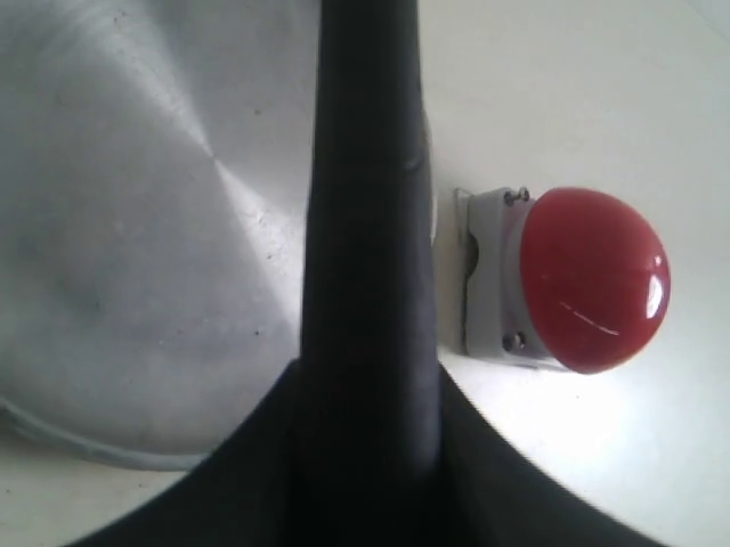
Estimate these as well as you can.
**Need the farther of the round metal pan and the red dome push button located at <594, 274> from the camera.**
The red dome push button.

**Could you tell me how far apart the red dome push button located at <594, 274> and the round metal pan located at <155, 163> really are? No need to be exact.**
187 mm.

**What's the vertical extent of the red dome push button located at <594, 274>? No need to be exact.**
74 mm.

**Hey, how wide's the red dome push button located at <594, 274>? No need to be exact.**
72 mm.

